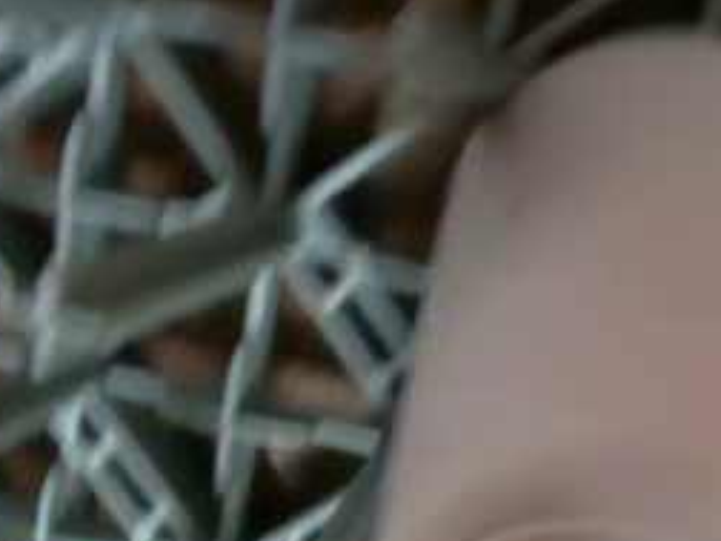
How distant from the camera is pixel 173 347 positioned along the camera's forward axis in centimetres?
20.6

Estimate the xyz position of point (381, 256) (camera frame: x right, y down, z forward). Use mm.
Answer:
(5, -3, 184)

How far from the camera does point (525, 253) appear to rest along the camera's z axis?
0.377 feet

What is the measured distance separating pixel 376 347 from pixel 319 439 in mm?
23

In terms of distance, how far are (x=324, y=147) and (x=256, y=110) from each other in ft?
0.049

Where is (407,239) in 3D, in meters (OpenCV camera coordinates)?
(0.010, -0.006, 0.190)

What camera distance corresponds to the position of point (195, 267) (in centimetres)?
14.9

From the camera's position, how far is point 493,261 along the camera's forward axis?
11.9 cm

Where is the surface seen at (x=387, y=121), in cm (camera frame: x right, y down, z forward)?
(0.6, -2.8, 18.5)

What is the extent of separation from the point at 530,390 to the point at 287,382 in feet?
0.357

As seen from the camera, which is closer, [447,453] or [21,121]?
[447,453]

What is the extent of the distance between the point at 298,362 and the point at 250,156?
44 millimetres

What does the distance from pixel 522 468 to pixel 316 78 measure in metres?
0.111

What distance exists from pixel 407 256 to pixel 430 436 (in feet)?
0.268

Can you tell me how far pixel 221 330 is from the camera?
0.666 feet

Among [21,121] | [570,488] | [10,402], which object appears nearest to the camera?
[570,488]

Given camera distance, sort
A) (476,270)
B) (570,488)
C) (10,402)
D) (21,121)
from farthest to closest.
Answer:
(21,121) > (10,402) > (476,270) > (570,488)

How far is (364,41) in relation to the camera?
0.580 ft

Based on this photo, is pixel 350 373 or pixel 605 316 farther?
pixel 350 373

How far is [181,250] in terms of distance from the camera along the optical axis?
14.8 cm

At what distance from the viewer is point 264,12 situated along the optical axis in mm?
189

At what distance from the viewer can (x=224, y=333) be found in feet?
0.667

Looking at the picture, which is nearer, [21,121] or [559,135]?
[559,135]
